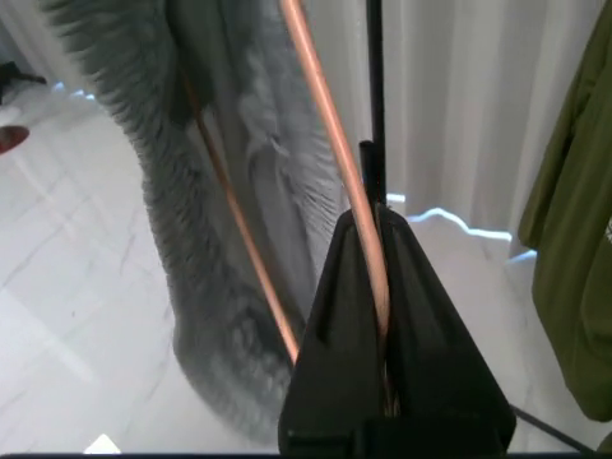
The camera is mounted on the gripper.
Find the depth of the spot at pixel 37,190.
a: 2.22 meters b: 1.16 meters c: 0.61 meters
a
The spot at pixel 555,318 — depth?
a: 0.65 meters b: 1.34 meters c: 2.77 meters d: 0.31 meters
a
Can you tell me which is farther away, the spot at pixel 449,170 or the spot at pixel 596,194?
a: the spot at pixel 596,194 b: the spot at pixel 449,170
b
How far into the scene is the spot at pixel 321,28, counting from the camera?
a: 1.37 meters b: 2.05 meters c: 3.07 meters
a
